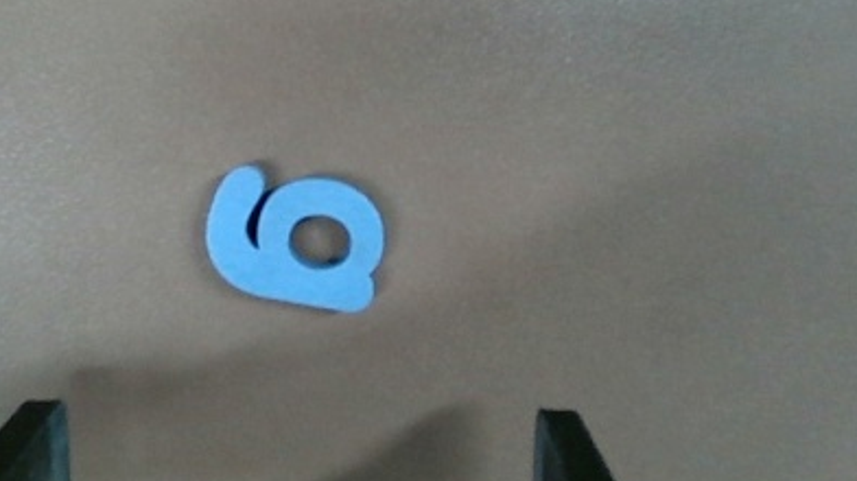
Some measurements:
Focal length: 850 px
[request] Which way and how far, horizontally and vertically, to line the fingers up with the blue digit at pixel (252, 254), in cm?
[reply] 0.9 centimeters left; 4.0 centimeters up
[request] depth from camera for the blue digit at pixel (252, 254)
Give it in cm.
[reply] approximately 15.9 centimeters
